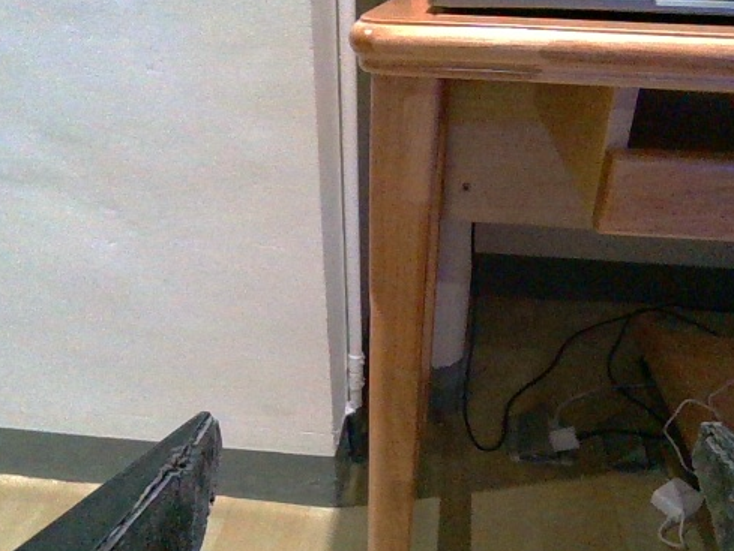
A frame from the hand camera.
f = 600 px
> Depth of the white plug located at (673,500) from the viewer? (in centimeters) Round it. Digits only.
89
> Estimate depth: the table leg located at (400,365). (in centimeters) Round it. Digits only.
43
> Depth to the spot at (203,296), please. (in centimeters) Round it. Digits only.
79
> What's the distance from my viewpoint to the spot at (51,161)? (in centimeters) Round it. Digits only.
73
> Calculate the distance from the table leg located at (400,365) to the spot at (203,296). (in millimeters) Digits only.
434
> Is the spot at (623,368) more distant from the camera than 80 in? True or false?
False
